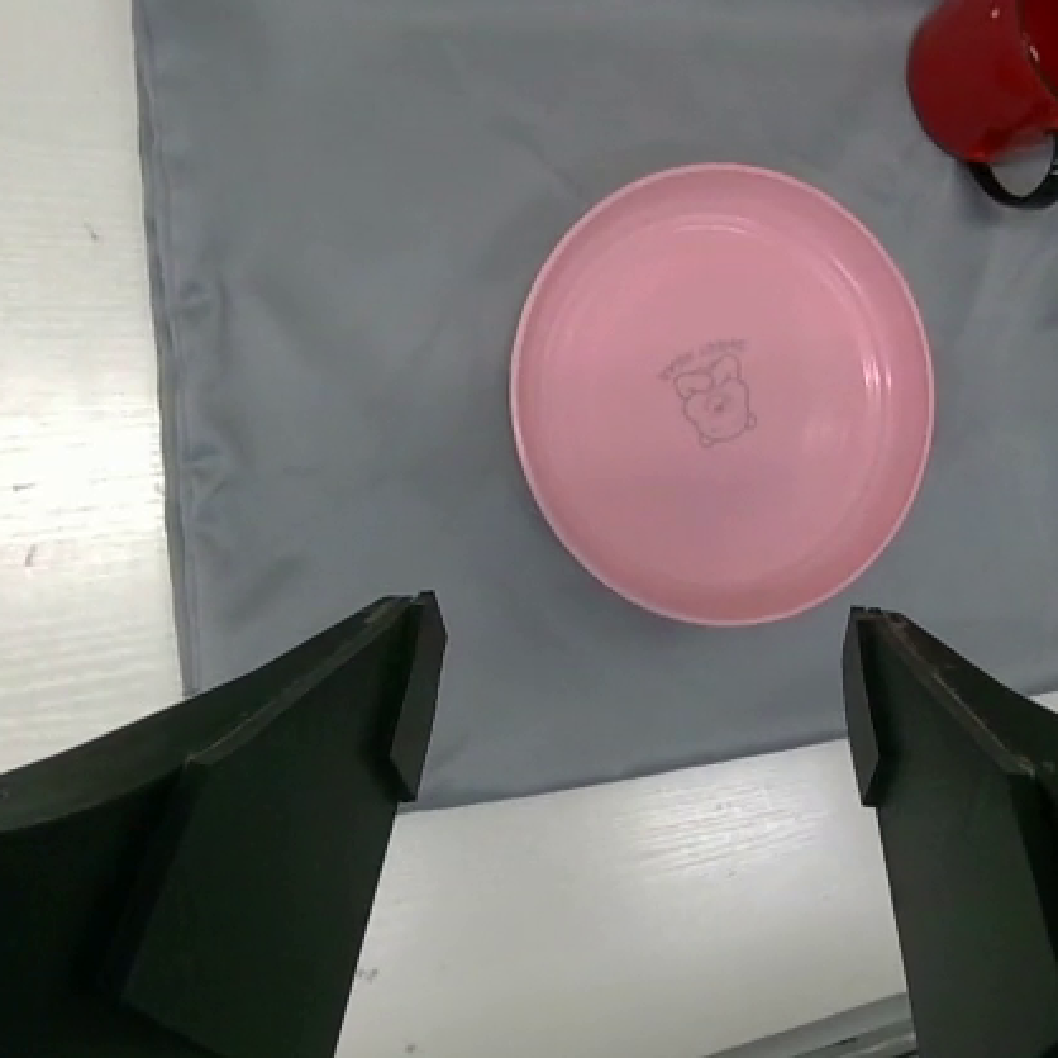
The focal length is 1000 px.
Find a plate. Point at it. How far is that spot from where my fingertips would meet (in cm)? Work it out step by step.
Where the fingertips would meet: pixel (635, 626), depth ≈ 14.9 cm
Plate: pixel (722, 393), depth ≈ 45.0 cm
Forward = object depth - fingertip depth = 45.0 - 14.9 = 30.1 cm
Right of the fingertips ≈ 2.7 cm
Down from the fingertips ≈ -7.2 cm
Total distance = √(forward² + right² + down²) = √(30.1² + 2.7² + (-7.2)²) = 31.1 cm
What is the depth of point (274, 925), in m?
0.10
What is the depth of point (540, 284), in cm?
39.6
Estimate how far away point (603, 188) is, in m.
0.43
